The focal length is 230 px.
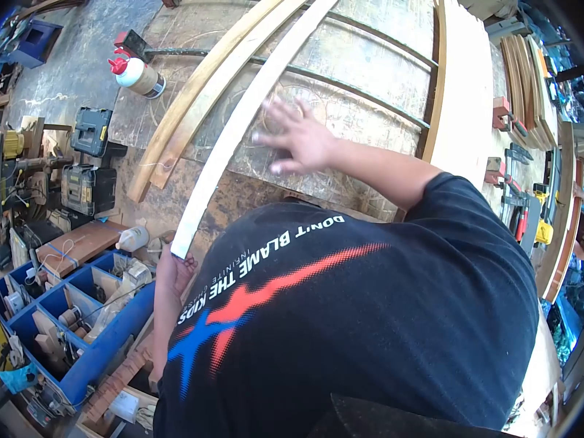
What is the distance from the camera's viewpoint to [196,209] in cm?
45.7

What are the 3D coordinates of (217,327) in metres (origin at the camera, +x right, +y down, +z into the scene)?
(-0.077, 0.113, 0.205)

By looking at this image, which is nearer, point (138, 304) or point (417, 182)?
point (417, 182)

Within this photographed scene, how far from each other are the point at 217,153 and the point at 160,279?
310mm

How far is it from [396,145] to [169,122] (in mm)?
555

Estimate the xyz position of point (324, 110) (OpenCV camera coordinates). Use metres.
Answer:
(0.082, -0.264, 0.499)

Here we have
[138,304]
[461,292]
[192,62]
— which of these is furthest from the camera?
[138,304]

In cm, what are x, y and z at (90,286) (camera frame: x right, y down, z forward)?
(-117.6, 38.9, 87.7)

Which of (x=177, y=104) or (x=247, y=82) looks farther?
(x=247, y=82)

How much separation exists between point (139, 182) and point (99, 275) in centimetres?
92.7

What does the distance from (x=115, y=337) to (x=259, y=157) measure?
3.137 feet

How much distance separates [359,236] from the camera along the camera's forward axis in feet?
0.74

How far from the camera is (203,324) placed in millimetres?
215

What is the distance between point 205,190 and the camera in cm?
45.0

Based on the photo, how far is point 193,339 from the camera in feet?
0.65

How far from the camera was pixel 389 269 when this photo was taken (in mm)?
177

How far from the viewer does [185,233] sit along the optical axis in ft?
1.53

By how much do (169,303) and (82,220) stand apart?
1.47 metres

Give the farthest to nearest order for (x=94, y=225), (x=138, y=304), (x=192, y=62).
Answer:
(x=94, y=225), (x=138, y=304), (x=192, y=62)

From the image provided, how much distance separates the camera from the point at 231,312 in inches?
8.62

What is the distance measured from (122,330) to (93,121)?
1294 millimetres

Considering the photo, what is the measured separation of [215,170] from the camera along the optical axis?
0.44 m

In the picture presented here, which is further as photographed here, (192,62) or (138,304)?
(138,304)
